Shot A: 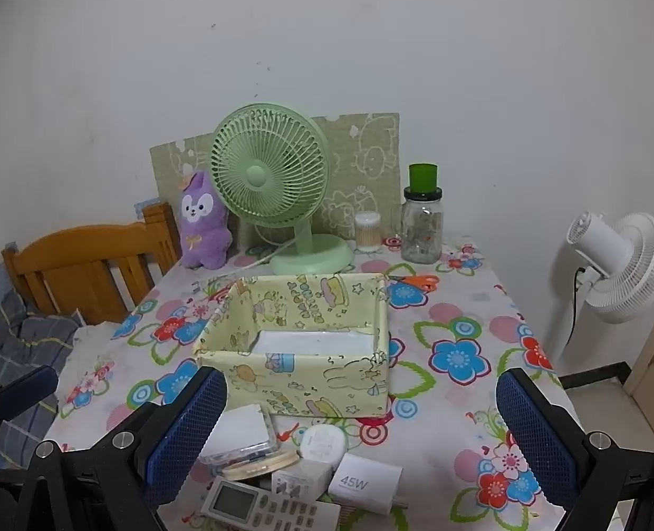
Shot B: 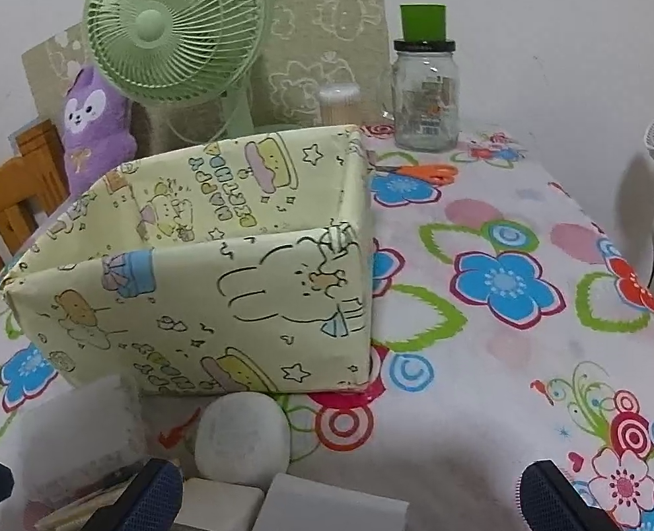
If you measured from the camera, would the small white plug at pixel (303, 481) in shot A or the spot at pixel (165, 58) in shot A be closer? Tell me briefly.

The nearer one is the small white plug at pixel (303, 481) in shot A.

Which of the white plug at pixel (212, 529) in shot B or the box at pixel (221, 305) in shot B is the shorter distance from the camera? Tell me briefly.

The white plug is nearer the lens.

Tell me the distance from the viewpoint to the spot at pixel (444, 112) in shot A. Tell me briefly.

I'd say 60.8 cm.

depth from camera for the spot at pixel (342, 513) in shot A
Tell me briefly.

Somewhere near 23.0 cm.

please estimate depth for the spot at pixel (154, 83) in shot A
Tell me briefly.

It's 61.0 cm away.

